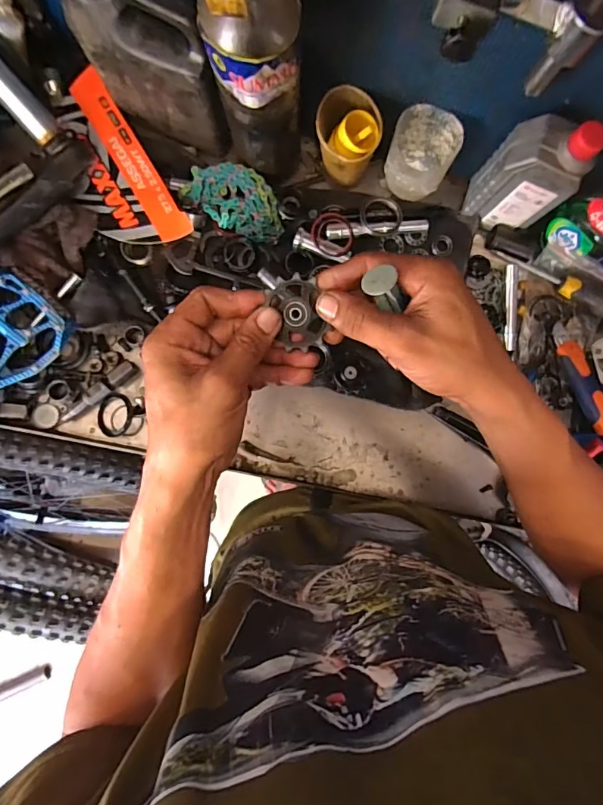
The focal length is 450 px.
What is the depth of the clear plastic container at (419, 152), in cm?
52.1
